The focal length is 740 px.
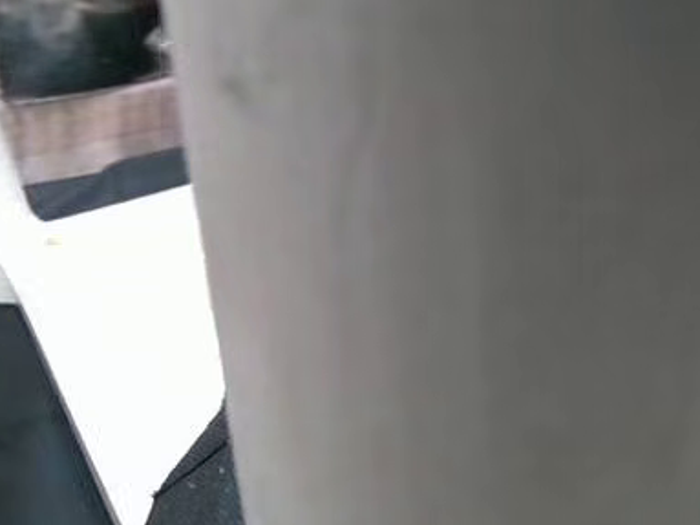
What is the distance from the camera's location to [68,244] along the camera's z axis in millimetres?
431

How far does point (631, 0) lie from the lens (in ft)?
0.126

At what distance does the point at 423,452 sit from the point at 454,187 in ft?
0.064

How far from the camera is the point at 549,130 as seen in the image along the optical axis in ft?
0.138

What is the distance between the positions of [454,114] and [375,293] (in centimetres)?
1.3

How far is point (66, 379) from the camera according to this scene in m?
0.334

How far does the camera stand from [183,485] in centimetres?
7.3

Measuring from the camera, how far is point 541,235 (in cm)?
4.4

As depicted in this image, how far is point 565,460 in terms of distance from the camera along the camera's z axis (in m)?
0.050

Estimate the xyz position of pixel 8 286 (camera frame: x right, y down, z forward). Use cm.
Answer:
(-18.8, 1.3, 41.8)

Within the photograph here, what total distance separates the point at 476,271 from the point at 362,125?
12mm

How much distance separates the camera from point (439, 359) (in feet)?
0.162

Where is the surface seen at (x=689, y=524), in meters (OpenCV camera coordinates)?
(0.024, 0.019, 0.052)

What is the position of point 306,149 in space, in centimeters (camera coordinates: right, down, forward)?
(-0.3, -0.7, 4.8)

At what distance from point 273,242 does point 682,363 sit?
2.8cm

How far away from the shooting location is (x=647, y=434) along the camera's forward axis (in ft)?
0.160
